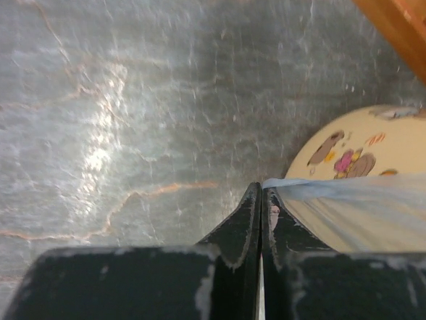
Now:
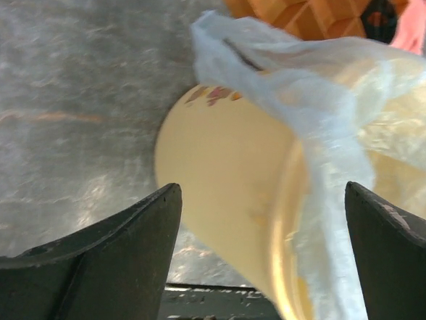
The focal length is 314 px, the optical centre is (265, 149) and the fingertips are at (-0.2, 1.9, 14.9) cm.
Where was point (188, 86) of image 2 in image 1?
[313, 128]
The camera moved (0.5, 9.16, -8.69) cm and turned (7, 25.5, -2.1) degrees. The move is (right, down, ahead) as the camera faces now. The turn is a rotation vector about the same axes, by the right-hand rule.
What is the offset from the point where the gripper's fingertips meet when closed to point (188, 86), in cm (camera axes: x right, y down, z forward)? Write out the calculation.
In image 1: (313, 128)
Lens distortion: small
Corrected for the turn = (313, 128) rotated by (-7, -25.5, 2.1) degrees = (170, 166)
Parallax in y = 166 − 86 = 80 px
Pixels from centre = 166 − 149 = 17 px
Depth = (focal length × move down − pixels from centre × move ahead) / parallax = (314 × 9.16 − 17 × (-8.69)) / 80 = (2876.24 − (-147.73)) / 80 = 3023.97 / 80 = 37.8 cm
Right of the camera = (x − centre x) × depth / focal length = (188 − 265) × 37.8 / 314 = -9.3 cm
Down from the camera = (y − centre y) × depth / focal length = (86 − 149) × 37.8 / 314 = -7.6 cm
From the fingertips = (right, down, depth) − fingertips = (-9.3, -7.6, 37.8) − (-0.2, 1.9, 14.9) = (-9.1, -9.5, 22.9) cm
Would closing now pinch that exact spot? no
